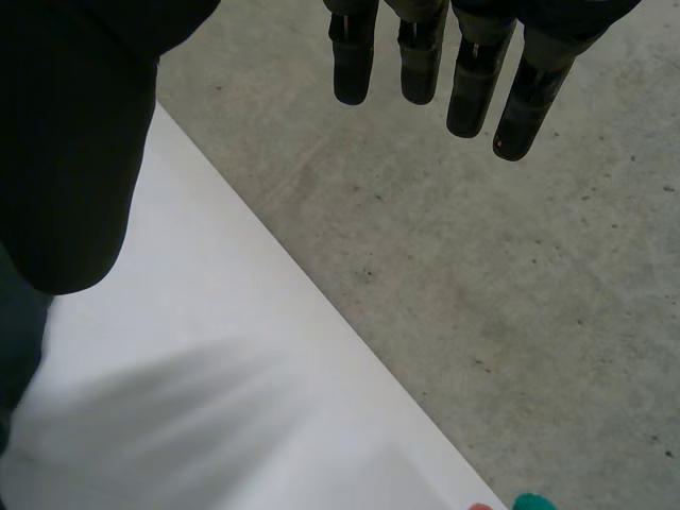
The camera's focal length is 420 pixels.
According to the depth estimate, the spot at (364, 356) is 59.7cm from the camera.
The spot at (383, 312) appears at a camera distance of 64.1cm.
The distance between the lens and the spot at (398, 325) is 63.3cm.
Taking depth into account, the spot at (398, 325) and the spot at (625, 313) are 30.1cm apart.
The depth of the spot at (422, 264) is 62.6cm.
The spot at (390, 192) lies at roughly 64.3cm from the camera.
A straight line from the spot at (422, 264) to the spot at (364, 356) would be 16.0cm long.
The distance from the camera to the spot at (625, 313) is 54.7cm.
